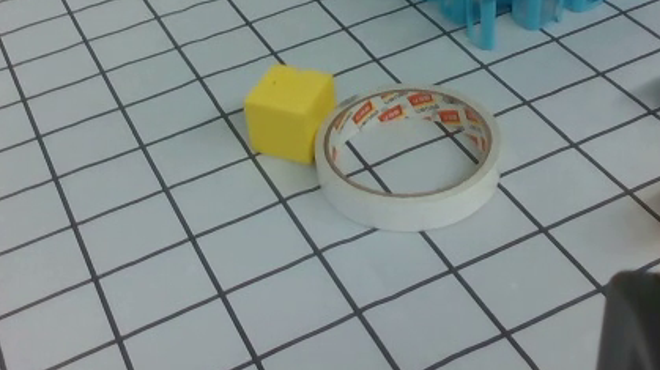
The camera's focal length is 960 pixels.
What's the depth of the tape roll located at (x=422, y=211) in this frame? about 444 mm
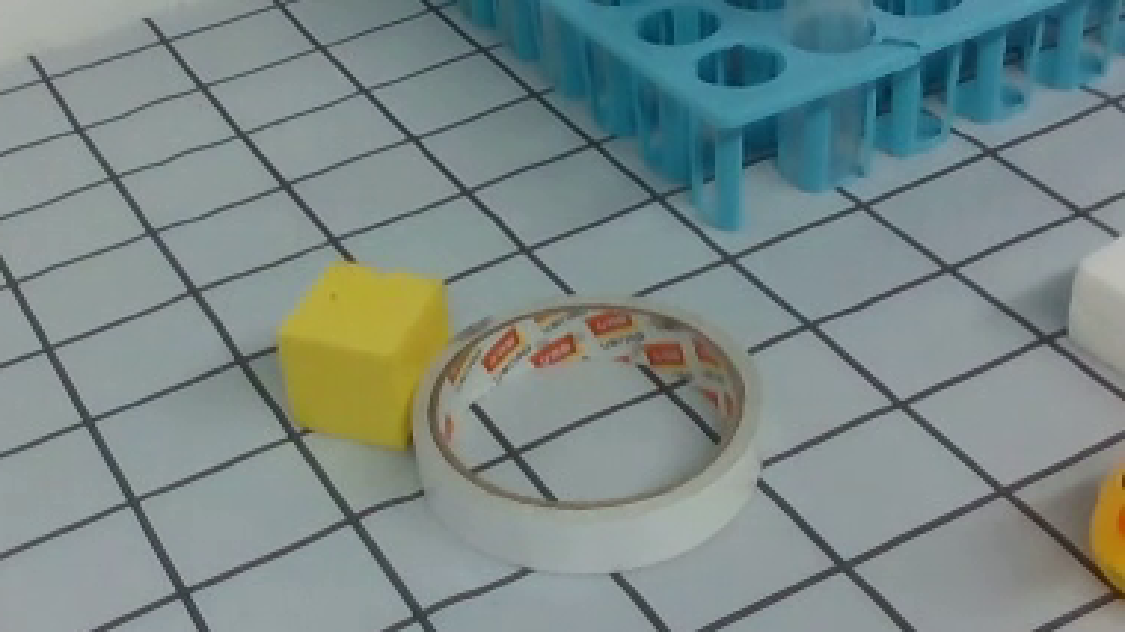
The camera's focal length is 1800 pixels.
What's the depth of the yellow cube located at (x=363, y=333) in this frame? about 480 mm
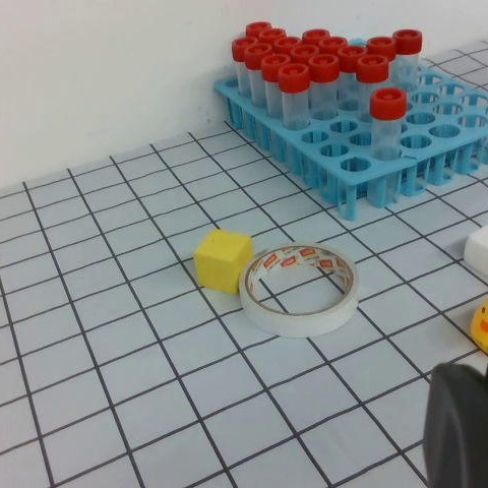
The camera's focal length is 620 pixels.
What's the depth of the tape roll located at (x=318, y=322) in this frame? about 444 mm
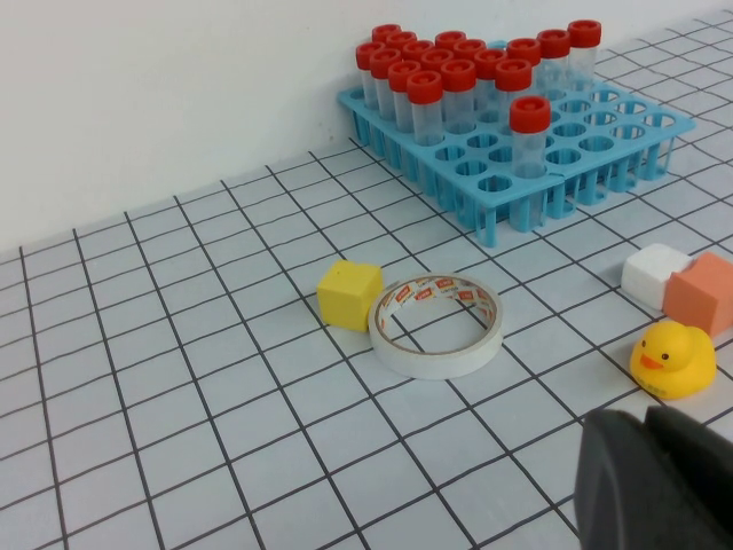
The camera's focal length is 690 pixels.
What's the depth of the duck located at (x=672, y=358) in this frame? about 398 mm
